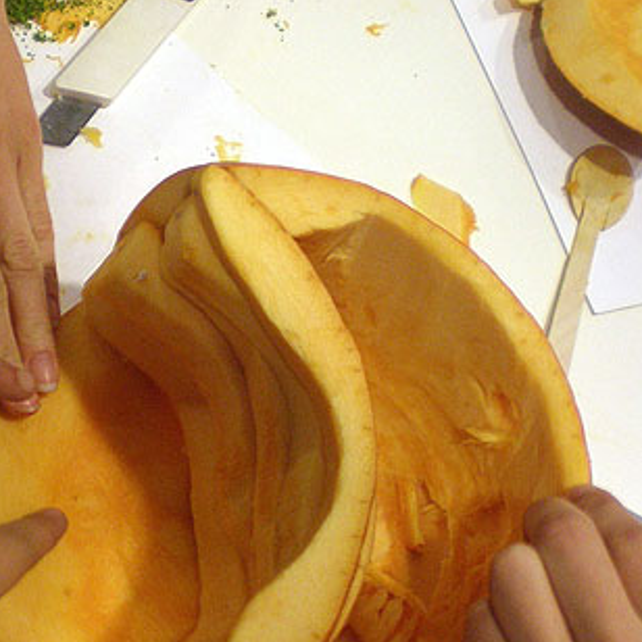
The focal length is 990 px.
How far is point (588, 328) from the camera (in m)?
0.561
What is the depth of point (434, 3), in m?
0.632
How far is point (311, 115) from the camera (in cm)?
58.8
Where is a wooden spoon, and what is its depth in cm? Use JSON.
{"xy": [593, 217], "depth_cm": 57.6}
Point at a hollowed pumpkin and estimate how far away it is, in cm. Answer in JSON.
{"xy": [274, 497], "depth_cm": 38.9}
